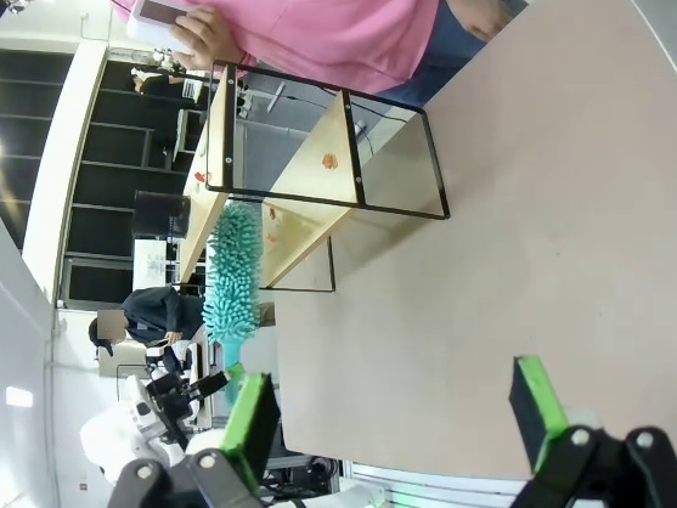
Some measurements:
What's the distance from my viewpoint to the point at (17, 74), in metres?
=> 3.764 m
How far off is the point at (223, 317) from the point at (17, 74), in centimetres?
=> 501.8 cm
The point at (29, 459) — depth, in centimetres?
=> 297.5 cm
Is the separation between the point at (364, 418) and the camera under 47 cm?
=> No
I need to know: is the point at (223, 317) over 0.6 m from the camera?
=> Yes
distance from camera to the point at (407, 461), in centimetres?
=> 68.1 cm
